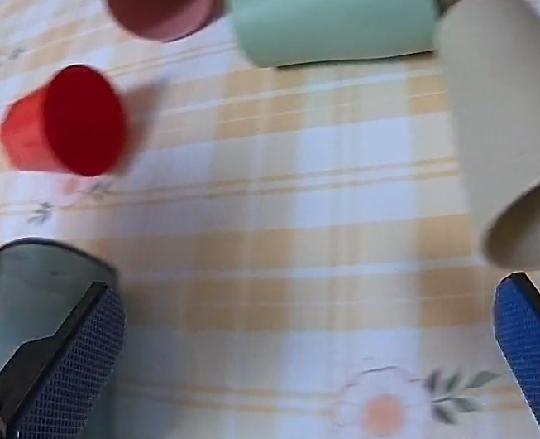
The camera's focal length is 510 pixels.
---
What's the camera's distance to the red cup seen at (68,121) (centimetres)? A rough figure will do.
27 centimetres

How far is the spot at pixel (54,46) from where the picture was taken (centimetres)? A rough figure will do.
40 centimetres

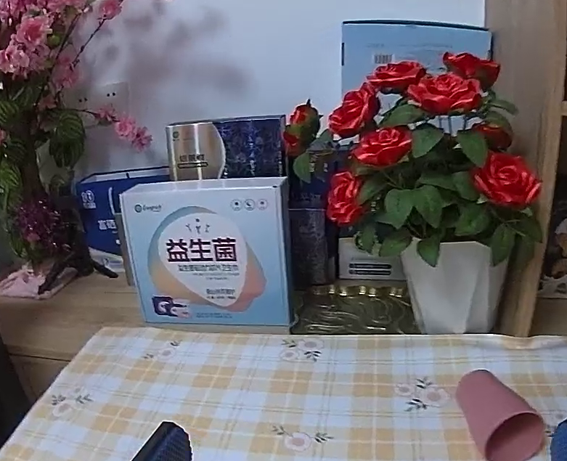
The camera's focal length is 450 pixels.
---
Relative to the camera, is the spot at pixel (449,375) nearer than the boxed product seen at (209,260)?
yes

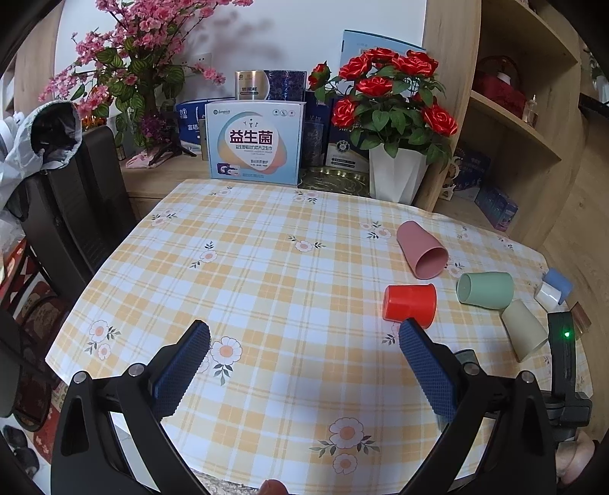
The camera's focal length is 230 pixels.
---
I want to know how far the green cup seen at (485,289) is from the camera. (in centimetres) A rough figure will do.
31 centimetres

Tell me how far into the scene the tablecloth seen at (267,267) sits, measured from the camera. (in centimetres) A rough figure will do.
37 centimetres

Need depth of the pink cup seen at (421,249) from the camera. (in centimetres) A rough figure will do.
35 centimetres

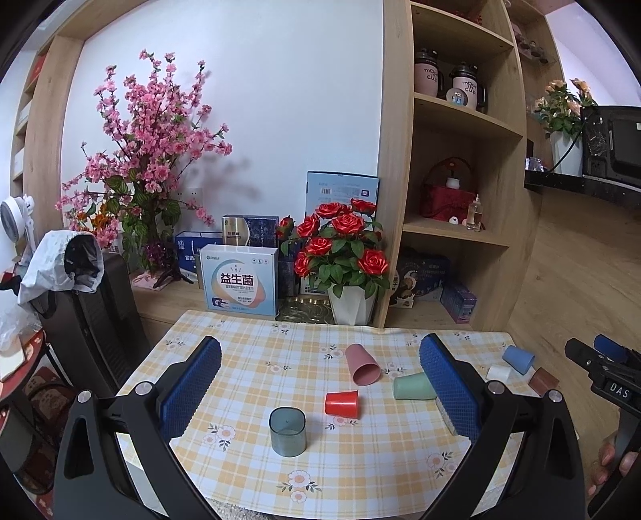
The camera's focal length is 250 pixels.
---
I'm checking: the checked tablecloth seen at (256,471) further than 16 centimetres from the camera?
yes

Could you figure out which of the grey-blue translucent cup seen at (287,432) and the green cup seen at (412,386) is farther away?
the green cup

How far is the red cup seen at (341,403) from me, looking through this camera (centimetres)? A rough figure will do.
44 centimetres

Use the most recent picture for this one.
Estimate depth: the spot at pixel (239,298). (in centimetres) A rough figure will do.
85 centimetres

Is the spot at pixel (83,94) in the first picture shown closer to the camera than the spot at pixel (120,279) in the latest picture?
yes

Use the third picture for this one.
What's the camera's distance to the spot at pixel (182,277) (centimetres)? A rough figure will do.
34 centimetres

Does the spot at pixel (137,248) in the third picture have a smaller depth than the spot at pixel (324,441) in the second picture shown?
yes

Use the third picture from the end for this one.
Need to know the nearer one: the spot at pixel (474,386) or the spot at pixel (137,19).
the spot at pixel (474,386)

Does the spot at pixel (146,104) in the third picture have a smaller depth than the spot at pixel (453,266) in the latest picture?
yes

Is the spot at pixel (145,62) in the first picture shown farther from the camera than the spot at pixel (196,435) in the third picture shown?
yes

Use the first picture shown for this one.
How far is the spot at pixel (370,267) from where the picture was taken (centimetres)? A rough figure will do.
21 centimetres

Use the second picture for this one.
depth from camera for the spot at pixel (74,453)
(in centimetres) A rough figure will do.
43 centimetres

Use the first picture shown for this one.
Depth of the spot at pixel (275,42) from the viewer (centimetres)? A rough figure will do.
25 centimetres

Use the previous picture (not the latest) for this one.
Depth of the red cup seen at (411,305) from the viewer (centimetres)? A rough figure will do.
28 centimetres

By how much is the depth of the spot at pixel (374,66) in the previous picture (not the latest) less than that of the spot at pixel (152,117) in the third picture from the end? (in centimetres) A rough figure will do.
60 centimetres

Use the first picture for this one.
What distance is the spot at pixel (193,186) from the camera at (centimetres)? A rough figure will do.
27 centimetres

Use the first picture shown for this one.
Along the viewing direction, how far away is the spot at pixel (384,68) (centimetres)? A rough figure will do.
26 centimetres

